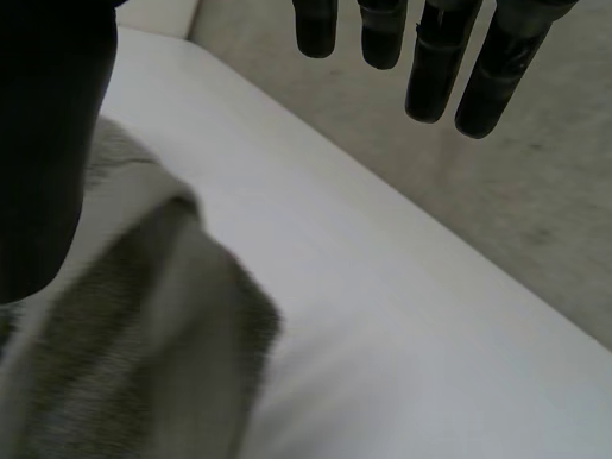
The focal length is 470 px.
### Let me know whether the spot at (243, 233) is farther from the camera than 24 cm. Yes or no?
Yes.

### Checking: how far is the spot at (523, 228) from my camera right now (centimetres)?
About 67.3 cm.

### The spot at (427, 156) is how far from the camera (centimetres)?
About 73.9 cm.

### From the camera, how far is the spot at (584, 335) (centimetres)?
About 63.5 cm.

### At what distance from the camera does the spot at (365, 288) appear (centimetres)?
About 48.4 cm.

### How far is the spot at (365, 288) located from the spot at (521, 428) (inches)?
About 7.4 in.

